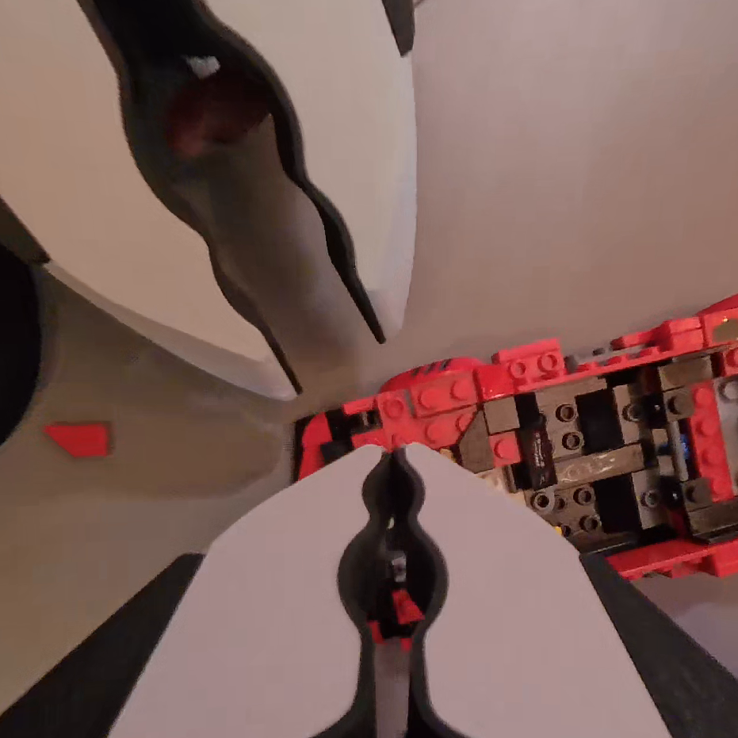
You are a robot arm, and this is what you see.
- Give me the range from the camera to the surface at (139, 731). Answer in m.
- That's 0.064 m.
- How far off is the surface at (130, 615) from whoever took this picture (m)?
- 0.081 m.
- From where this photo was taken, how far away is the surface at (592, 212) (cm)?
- It's roughly 18.5 cm from the lens.
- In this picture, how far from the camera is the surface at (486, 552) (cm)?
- Somewhere near 9.0 cm.
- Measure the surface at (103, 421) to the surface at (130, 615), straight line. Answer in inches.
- approx 3.9 in
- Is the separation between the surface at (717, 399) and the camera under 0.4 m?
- yes
